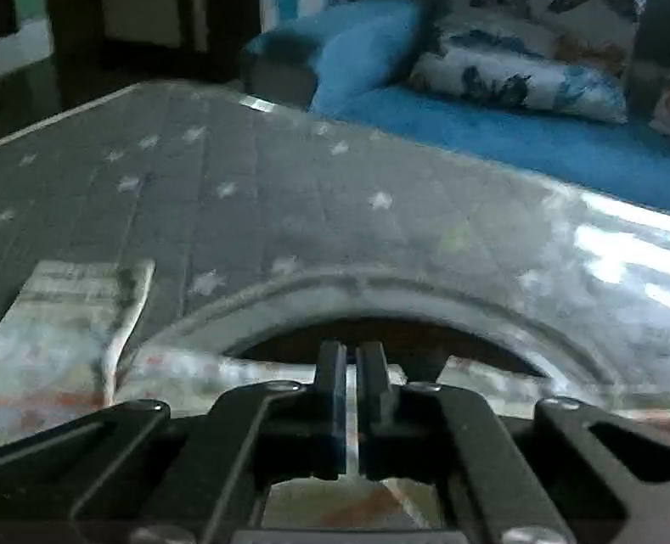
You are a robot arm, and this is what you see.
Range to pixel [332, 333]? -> That's 40.2 centimetres.
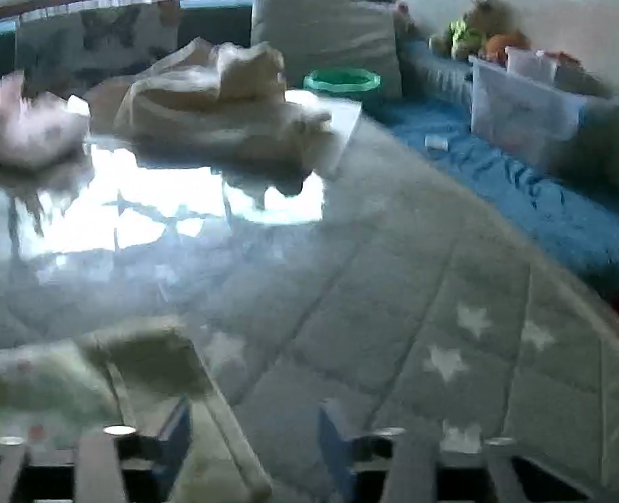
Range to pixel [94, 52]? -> That's 155.1 centimetres.
